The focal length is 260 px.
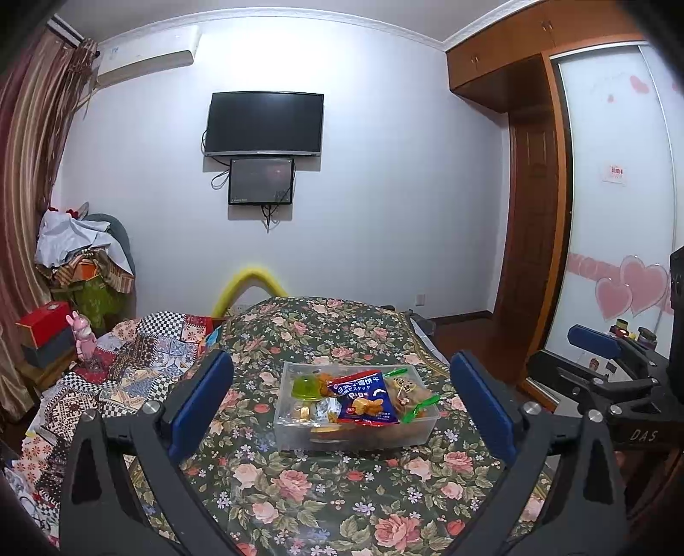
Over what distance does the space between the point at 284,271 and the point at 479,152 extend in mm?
1882

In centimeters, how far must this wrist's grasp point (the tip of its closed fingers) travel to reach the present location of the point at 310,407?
27.7

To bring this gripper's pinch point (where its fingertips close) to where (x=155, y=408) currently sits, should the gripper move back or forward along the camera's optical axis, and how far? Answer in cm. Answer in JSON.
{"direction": "back", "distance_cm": 7.3}

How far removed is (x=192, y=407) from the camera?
6.7cm

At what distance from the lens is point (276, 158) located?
1433mm

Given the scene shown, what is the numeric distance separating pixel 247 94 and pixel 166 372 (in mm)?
1556

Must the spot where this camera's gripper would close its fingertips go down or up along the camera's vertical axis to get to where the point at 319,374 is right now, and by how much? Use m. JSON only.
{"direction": "down", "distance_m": 0.132}

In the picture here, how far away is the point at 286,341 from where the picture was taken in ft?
2.39

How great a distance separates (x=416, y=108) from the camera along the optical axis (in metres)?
1.62

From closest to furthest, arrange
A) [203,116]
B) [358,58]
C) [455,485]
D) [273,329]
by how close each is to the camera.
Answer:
[455,485] → [273,329] → [203,116] → [358,58]

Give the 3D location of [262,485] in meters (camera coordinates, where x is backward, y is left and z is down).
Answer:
(-0.269, 0.112, 0.291)

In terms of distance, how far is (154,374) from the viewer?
66.3 centimetres

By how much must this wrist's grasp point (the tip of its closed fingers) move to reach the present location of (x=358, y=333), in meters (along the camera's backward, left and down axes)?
(-0.702, -0.051, 0.149)

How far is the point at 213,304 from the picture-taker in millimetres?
1609

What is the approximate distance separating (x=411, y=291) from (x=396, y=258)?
313mm

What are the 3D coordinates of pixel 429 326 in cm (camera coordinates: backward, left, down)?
(-173.1, -60.0, 34.7)

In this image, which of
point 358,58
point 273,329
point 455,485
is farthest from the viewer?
point 358,58

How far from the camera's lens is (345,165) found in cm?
162.0

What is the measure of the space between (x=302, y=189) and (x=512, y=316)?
2035mm

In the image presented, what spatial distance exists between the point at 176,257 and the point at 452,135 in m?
2.23

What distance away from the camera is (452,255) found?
2.04 meters

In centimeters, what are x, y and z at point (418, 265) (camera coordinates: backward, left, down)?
(-197.5, -58.3, -8.8)

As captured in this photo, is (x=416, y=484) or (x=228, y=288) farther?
(x=228, y=288)

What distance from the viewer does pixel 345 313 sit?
92.7 centimetres

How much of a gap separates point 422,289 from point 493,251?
860mm

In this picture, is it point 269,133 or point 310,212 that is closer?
point 269,133
